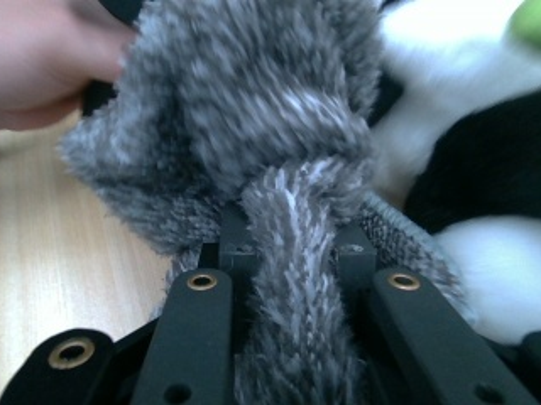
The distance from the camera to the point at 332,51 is 3.2 inches.
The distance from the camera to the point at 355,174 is 3.5 inches.
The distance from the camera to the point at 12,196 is 9.4 inches.
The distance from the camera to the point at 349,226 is 3.5 inches.
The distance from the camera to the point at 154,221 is 4.0 inches.
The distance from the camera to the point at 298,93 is 3.3 inches.
